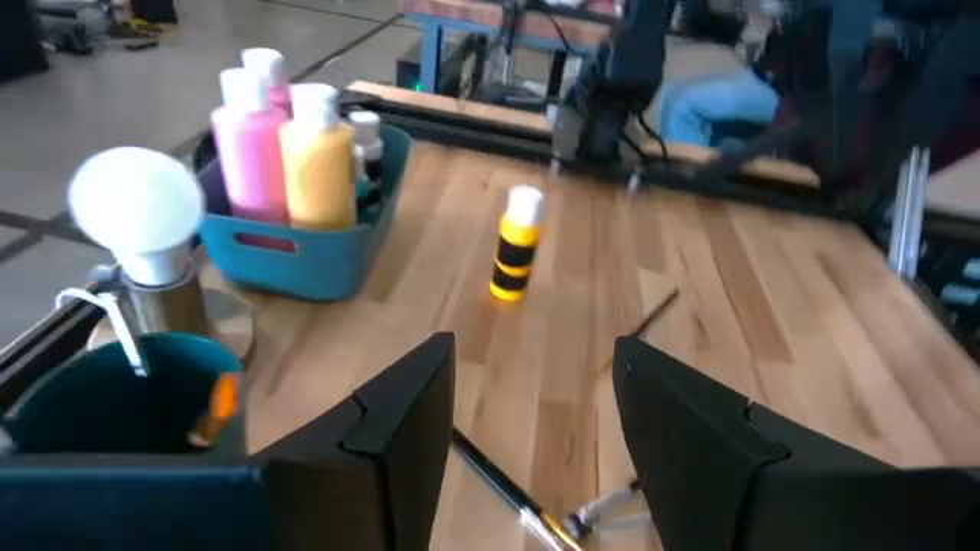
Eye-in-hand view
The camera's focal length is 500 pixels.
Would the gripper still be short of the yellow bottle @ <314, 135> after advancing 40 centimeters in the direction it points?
no
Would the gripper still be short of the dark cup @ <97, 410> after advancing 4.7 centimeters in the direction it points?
yes
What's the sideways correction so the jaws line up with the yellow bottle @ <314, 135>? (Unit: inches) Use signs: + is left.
5
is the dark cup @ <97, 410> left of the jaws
yes
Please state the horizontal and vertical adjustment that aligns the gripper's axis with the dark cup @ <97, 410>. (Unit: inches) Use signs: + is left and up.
[7, -3]
